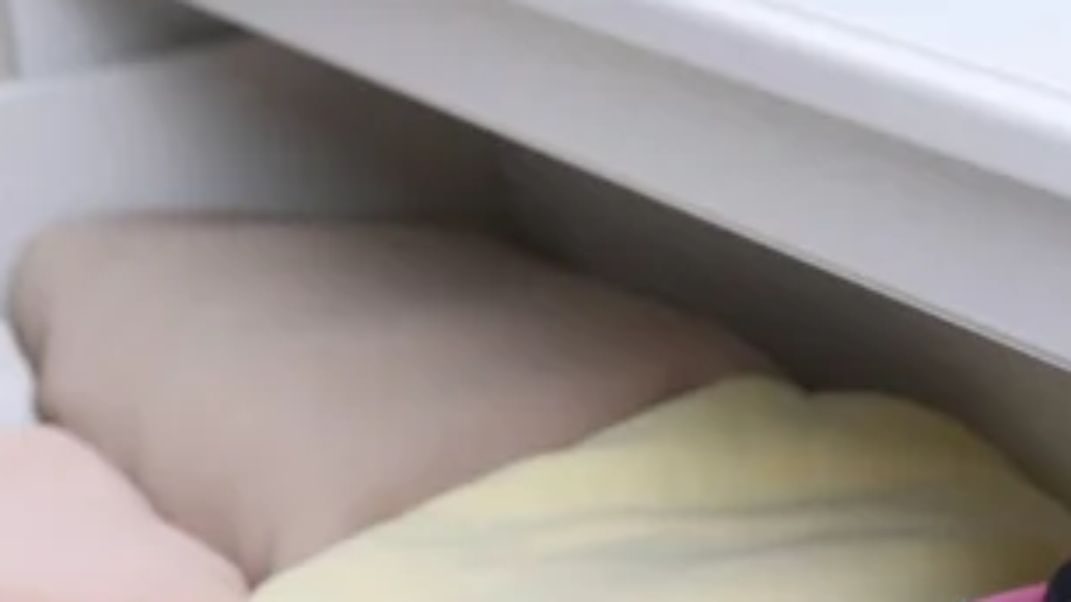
quick q: the folded beige cloth at (334, 365) under 0.75 metres from the cam?
(a) No
(b) Yes
a
If I'm looking through this camera, how far away is pixel (582, 390)?
(a) 2.4 metres
(b) 1.2 metres
b
Is the folded yellow cloth at (614, 589) out past 0.5 metres from the camera?
(a) Yes
(b) No
a
How far does the camera sit from pixel (162, 470)?
(a) 1.2 metres
(b) 0.7 metres
(c) 0.4 metres
a
distance the folded beige cloth at (334, 365) and the folded yellow cloth at (614, 589)
(a) 0.3 metres
(b) 0.2 metres
b
